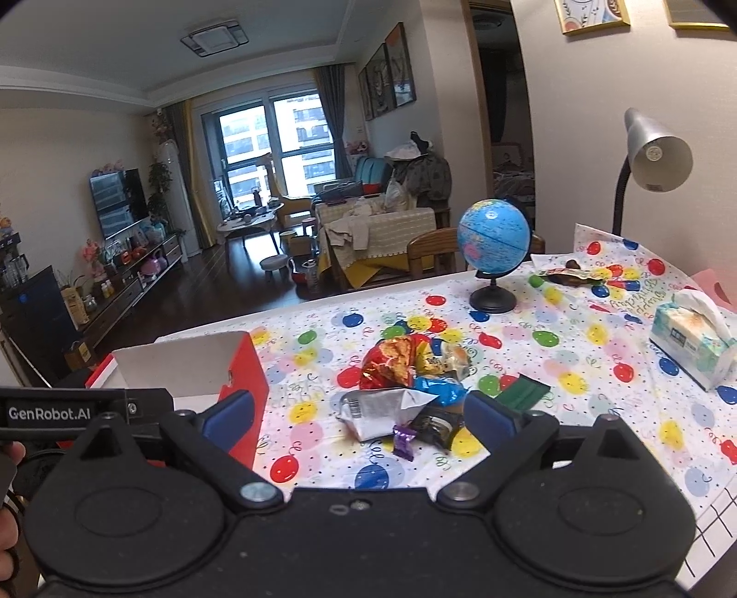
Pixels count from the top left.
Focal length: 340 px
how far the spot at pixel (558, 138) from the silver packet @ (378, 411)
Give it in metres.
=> Roughly 1.151 m.
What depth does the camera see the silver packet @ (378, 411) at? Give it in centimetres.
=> 40.3 cm, roughly.
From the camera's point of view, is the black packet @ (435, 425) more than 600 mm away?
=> nope
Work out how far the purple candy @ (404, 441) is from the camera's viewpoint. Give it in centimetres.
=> Approximately 36.3 cm.
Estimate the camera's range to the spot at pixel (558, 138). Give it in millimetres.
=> About 959 mm from the camera.
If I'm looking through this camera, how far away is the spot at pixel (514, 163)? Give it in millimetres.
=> 4679 mm.
